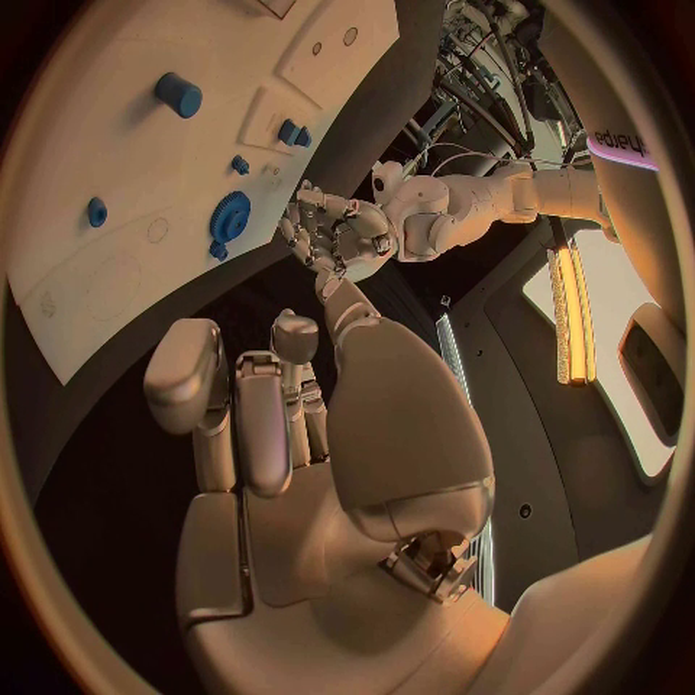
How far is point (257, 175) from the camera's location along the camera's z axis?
205 mm

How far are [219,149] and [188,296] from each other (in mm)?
189

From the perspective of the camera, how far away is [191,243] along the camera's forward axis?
183 mm

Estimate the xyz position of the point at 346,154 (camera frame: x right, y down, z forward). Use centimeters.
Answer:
(1.1, -36.2, 37.5)

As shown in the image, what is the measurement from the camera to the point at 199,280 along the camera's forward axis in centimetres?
24.6

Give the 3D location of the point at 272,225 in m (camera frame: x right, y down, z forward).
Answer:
(-0.137, -0.194, 0.347)

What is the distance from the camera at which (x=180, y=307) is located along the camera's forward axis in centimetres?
24.0

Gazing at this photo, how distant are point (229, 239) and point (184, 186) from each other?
10.1cm

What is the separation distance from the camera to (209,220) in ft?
0.610

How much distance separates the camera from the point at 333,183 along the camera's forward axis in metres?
0.449

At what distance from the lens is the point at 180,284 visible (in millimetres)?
205

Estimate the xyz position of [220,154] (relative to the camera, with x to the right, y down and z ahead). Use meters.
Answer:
(-0.119, -0.151, 0.134)

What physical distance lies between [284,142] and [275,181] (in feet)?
0.274

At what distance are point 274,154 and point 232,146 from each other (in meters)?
0.075

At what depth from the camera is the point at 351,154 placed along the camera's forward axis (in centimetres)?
39.2

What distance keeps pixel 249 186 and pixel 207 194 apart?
0.068 m

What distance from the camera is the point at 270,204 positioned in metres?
0.285
